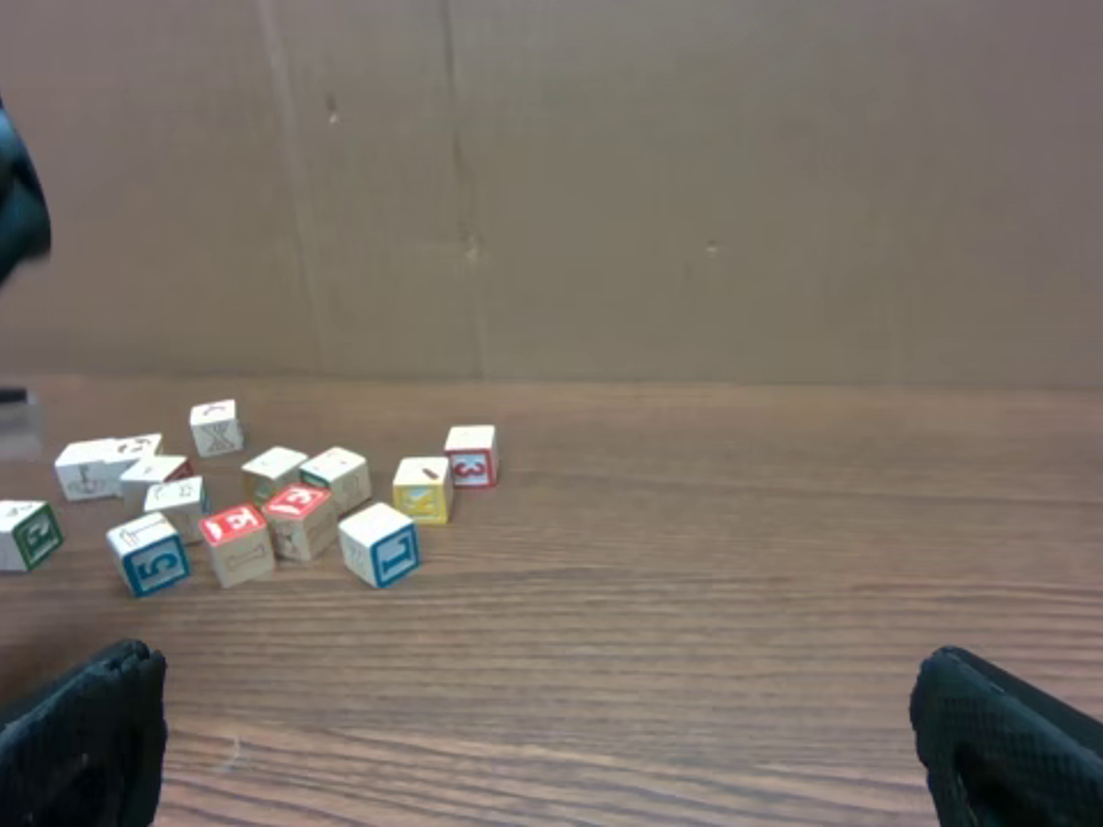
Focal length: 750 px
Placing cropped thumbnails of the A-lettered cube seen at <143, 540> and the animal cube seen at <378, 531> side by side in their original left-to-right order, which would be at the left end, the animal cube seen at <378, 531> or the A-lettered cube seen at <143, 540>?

The A-lettered cube

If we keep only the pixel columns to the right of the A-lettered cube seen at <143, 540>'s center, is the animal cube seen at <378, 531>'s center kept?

Yes

